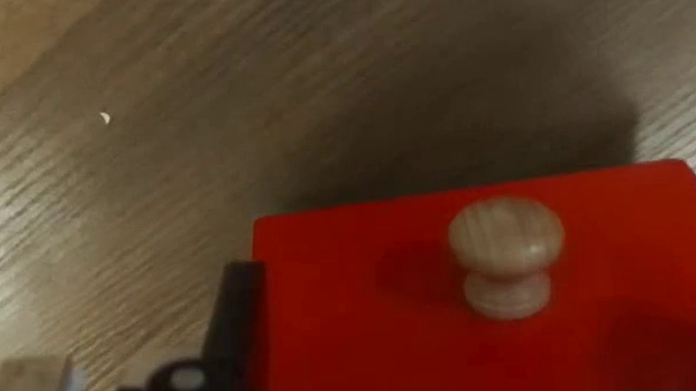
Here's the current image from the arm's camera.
Would you mind estimating how wide the round wooden knob is? (in inches) Answer in JSON. -> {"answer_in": 0.8}
What distance is the round wooden knob from the camera at? (in inches) Answer in JSON. -> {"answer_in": 6.9}
